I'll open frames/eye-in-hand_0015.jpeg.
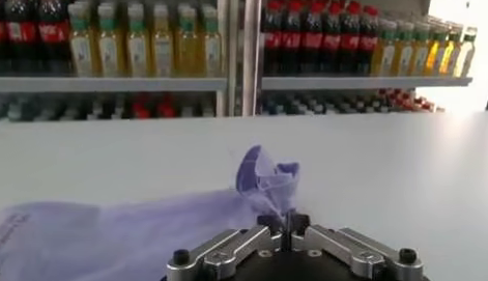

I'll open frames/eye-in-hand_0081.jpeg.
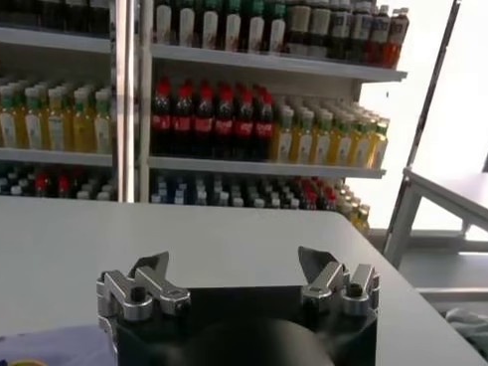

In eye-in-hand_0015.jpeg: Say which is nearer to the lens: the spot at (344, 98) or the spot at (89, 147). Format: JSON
{"answer": "spot at (89, 147)"}
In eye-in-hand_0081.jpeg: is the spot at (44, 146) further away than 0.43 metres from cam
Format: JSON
{"answer": true}
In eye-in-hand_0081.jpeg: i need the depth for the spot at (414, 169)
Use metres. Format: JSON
{"answer_m": 1.100}
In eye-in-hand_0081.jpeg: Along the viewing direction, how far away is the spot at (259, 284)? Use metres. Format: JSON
{"answer_m": 0.438}
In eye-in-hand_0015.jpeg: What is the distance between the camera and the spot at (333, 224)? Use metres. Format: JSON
{"answer_m": 0.326}
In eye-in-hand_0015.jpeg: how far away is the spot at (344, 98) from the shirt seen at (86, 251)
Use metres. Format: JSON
{"answer_m": 1.309}
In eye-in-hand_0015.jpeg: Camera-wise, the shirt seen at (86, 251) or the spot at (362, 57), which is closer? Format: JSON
{"answer": "shirt seen at (86, 251)"}
